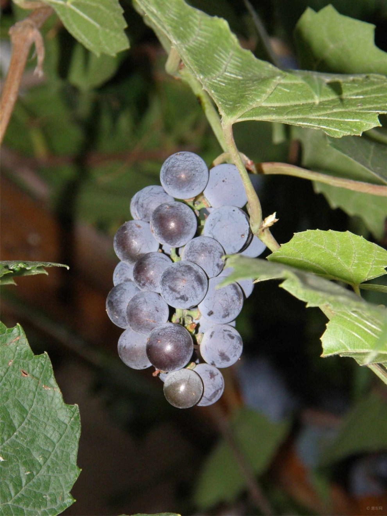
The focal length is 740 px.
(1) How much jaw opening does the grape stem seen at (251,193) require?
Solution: roughly 0.1 inches
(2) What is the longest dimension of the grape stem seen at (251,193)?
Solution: It comes to about 1.6 inches.
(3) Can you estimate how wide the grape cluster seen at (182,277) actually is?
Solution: Best guess: 1.7 inches.
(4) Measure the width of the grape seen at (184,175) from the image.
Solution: About 0.6 inches.
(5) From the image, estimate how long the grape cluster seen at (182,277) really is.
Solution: It measures roughly 3.1 inches.
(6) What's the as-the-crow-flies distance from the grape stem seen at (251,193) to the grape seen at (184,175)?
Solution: It's about 0.9 inches.
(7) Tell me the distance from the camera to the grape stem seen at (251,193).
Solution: 8.7 inches from the camera.
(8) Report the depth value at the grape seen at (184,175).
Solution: The camera is 9.0 inches from the grape seen at (184,175).
